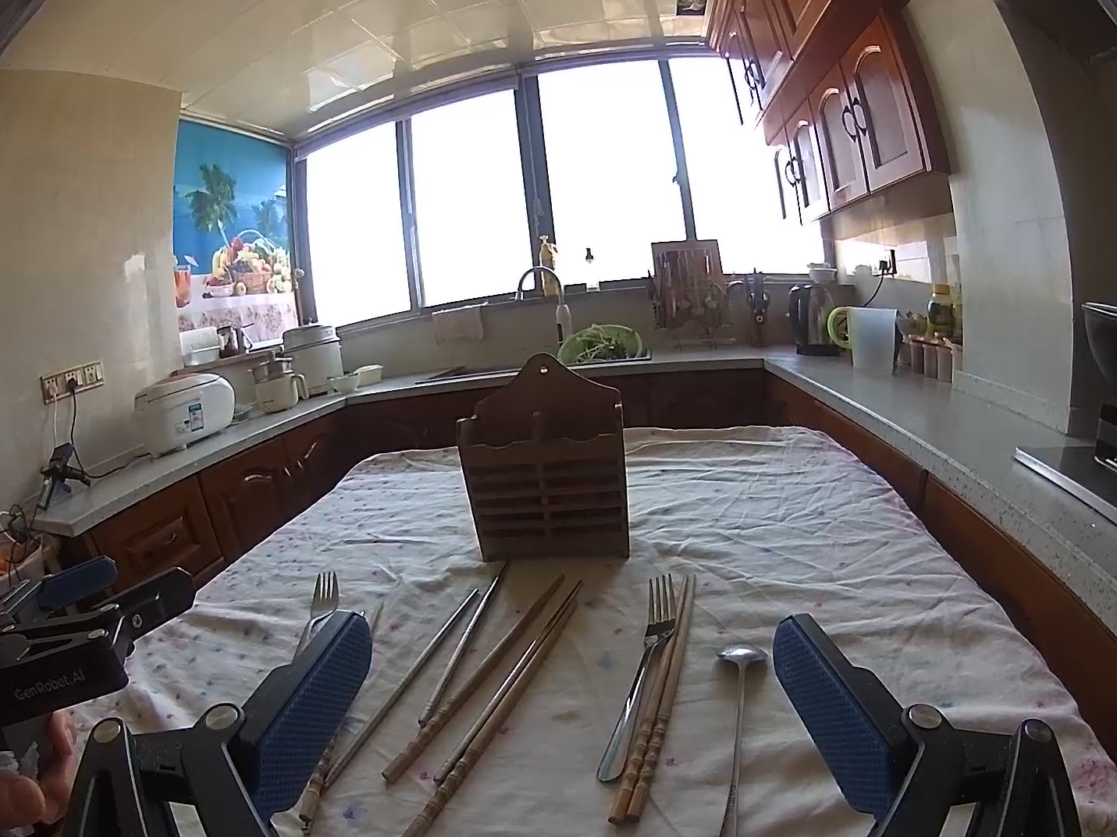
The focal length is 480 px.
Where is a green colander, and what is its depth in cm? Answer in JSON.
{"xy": [600, 346], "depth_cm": 168.6}
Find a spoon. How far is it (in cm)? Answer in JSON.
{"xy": [733, 760], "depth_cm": 21.2}
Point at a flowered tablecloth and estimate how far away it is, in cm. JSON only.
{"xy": [795, 502], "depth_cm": 50.2}
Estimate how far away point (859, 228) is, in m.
1.44
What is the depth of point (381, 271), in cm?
218.6
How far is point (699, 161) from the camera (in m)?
1.80
